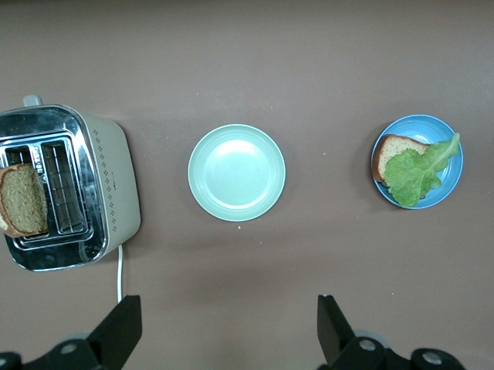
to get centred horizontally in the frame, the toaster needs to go right.
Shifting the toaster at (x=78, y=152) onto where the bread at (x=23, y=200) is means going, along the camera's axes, 7.4 centimeters left, 7.2 centimeters down and 1.1 centimeters back.
